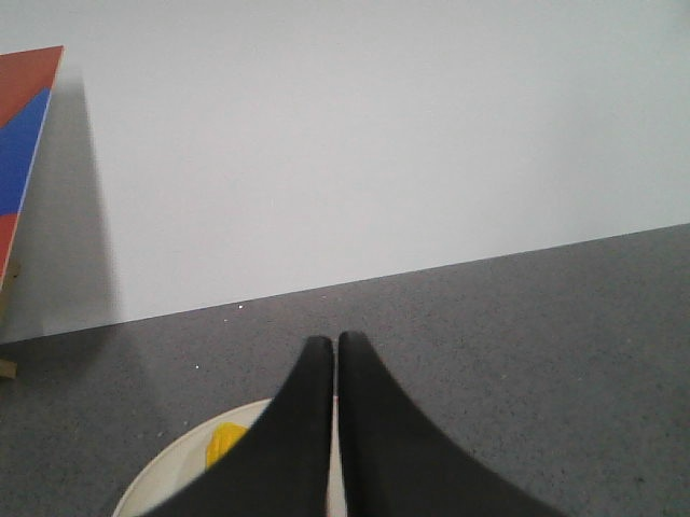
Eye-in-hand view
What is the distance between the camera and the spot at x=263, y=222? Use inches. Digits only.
26.6

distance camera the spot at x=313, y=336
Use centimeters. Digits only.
55.8

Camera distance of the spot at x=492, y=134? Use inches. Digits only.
26.2

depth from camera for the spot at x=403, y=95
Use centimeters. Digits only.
64.4

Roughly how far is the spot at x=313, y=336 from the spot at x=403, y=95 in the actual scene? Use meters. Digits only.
0.306

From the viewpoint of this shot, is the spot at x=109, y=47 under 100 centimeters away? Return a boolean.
true

